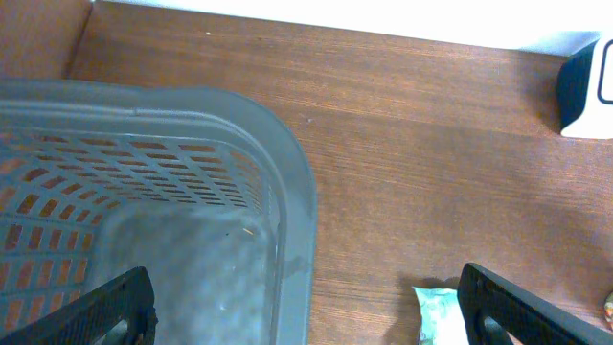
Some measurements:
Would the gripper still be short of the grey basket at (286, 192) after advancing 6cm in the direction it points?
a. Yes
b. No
a.
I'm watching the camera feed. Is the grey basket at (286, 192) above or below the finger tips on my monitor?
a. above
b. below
a.
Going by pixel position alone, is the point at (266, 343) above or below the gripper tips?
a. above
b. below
b.
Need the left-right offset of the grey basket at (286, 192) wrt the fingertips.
left by 1.1cm
